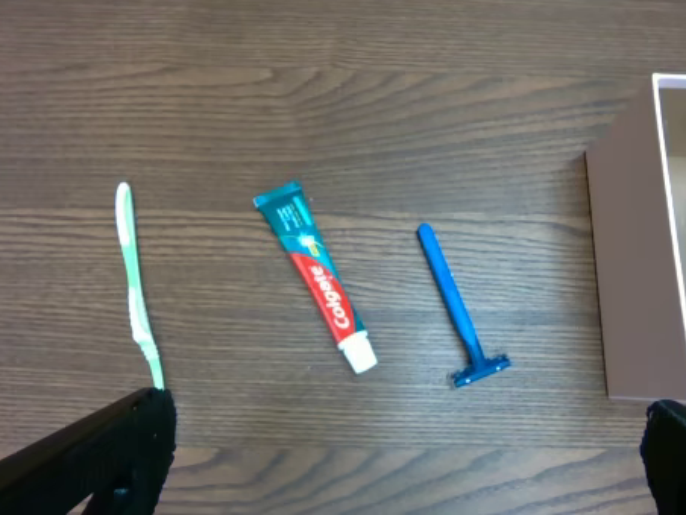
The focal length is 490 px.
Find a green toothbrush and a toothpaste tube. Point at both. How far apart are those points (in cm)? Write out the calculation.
Green toothbrush: pixel (123, 195), depth ~ 35.2 cm
Toothpaste tube: pixel (281, 204), depth ~ 35.2 cm
Offset across the image ~ 11.4 cm
Depth offset = 35.2 - 35.2 = 0.0 cm
Distance = sqrt(offset across the image**2 + depth offset**2) = sqrt(11.4**2 + 0.0**2) = 11.4 cm
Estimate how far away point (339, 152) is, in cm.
37.6
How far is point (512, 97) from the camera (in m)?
0.40
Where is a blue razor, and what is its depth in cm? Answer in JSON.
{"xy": [484, 365], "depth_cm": 32.9}
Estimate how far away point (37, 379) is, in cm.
32.0
